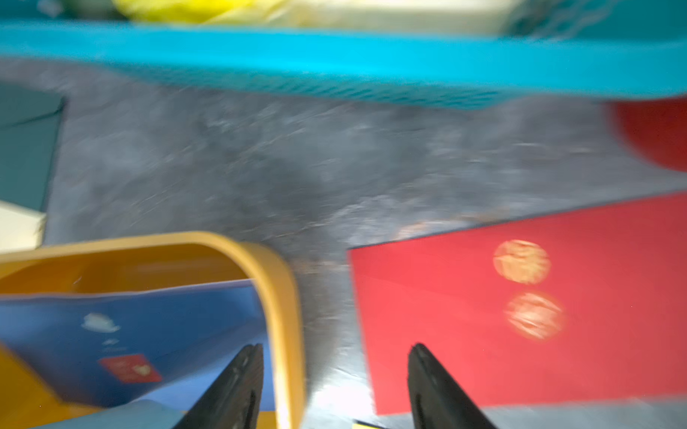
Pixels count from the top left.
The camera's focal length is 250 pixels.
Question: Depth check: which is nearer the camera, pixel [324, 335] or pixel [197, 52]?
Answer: pixel [197, 52]

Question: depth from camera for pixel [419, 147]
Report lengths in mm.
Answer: 182

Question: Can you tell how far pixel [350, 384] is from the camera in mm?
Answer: 186

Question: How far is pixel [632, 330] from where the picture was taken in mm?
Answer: 160

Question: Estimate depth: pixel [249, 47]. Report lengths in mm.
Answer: 88

